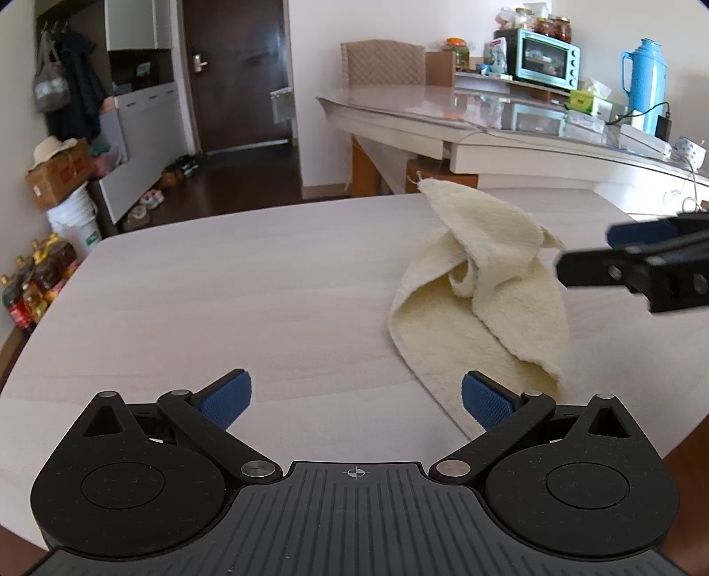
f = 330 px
How far does the camera sit from the spot at pixel (241, 426)?
Answer: 0.5 ft
Pick the farther one: the spot at pixel (344, 163) or the spot at pixel (223, 188).
A) the spot at pixel (344, 163)
B) the spot at pixel (223, 188)
Answer: B
In this picture, how far from the camera is the spot at pixel (286, 137)?
A) 6.2 ft
B) 9.8 ft
Answer: B
Give the depth of the spot at pixel (380, 328) relative to the camera.
A) 3.6 ft
B) 0.7 ft
C) 1.6 ft
D) 0.3 ft
Answer: B
The spot at pixel (163, 57) — depth?
A) 4.2 ft
B) 7.1 ft
C) 2.5 ft
D) 11.8 ft
Answer: B
